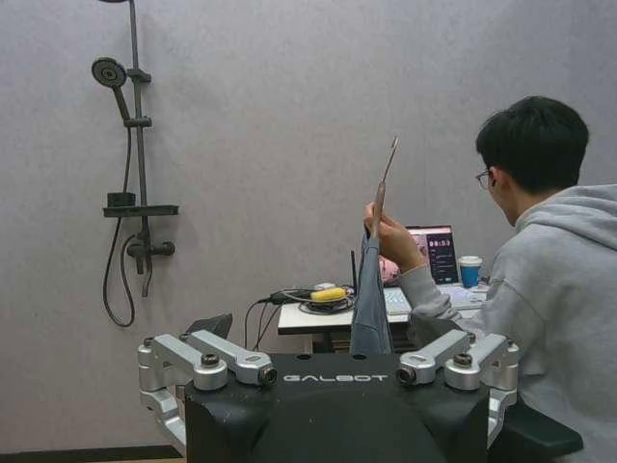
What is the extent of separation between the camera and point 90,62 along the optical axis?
61.86 inches

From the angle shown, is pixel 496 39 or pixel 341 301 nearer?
pixel 341 301

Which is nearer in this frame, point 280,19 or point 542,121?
point 542,121

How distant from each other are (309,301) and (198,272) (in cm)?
59.4

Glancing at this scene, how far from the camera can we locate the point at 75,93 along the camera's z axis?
5.195 ft

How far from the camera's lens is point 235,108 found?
1.59m

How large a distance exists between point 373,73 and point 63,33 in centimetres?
131.4

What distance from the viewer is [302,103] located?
1.59m

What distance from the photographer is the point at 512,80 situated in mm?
1591

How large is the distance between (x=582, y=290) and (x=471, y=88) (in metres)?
1.26

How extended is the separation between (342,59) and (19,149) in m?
1.43

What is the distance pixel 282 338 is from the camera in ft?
5.39

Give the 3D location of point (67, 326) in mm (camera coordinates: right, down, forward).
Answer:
(-1039, 405, 1645)

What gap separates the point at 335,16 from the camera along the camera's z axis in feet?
5.16

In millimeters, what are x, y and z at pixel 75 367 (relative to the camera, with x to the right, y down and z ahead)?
(-1012, 588, 1656)

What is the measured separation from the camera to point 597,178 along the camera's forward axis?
1454mm

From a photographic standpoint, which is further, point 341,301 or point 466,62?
point 466,62

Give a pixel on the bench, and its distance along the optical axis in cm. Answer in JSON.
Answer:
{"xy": [318, 316], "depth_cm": 121.3}
